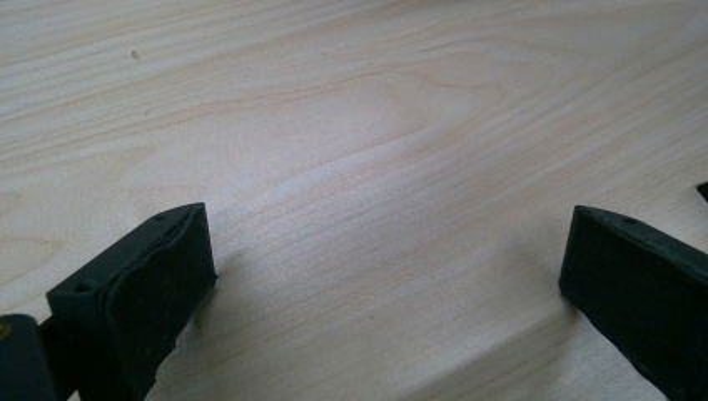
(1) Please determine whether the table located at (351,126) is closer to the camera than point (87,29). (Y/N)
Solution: Y
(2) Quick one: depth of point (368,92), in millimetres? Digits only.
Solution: 127
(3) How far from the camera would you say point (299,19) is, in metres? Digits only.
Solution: 0.14
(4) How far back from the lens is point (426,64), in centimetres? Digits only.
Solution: 13
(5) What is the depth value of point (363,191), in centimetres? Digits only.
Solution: 11
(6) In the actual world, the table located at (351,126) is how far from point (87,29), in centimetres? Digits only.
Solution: 11
